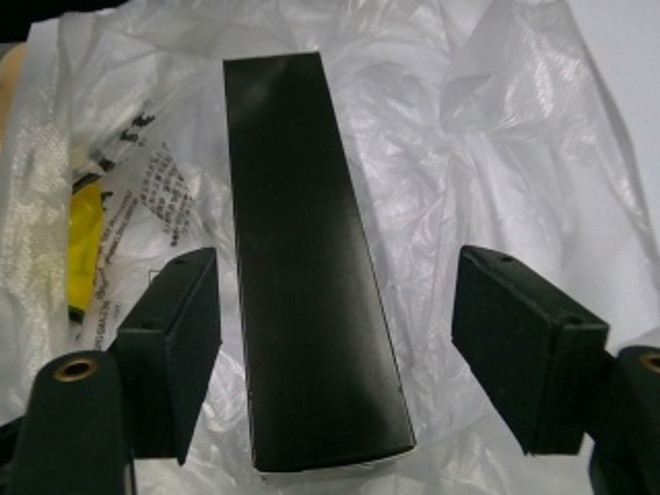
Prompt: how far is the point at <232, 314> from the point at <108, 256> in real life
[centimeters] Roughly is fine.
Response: 7

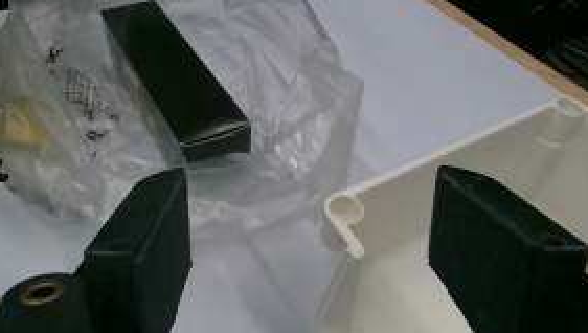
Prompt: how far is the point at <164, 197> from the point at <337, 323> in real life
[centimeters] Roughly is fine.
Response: 18

